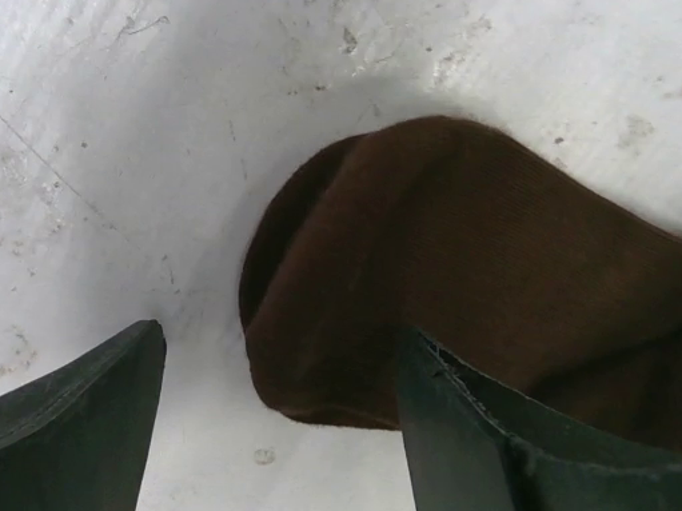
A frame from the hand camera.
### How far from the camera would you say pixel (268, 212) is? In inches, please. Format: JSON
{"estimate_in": 5.5}

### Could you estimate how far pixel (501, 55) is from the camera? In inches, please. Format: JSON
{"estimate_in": 5.3}

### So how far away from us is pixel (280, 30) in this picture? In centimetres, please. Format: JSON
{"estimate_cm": 12.3}

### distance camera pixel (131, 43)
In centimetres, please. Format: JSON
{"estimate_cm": 11.8}

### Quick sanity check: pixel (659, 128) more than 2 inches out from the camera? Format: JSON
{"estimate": true}

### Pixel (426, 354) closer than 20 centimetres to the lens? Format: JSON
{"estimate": true}

